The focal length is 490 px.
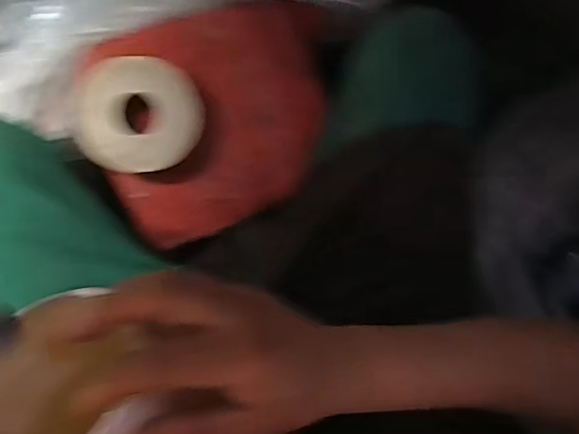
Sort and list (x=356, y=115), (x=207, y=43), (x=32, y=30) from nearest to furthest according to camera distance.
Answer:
(x=356, y=115), (x=207, y=43), (x=32, y=30)

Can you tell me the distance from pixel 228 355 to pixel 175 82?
0.987 feet

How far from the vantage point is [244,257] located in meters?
0.458

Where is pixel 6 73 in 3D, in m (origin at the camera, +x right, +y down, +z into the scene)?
(-0.266, -0.133, 0.510)

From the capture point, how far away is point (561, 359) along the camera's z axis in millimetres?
314

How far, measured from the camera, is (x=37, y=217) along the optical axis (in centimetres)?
42.7

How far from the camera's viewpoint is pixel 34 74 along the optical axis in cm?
49.9

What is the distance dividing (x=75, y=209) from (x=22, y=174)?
0.047m

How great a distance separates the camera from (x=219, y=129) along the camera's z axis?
1.590ft

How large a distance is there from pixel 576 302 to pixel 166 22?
49.9cm

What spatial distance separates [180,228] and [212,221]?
0.032 m

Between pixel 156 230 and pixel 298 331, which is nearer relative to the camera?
pixel 298 331

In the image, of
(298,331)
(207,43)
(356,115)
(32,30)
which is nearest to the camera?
(298,331)

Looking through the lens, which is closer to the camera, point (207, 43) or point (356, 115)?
point (356, 115)

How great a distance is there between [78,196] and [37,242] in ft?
0.172

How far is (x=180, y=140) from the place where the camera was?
1.514ft

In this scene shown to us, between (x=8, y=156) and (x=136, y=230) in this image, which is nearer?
(x=8, y=156)

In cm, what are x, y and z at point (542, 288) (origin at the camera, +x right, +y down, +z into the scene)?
(27.4, 7.8, 50.8)

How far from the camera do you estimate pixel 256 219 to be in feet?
1.592

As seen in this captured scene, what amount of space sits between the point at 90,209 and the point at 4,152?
0.247ft

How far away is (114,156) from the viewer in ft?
1.475

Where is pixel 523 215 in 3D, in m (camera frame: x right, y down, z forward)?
(0.268, -0.001, 0.549)

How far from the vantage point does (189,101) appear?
46.0cm
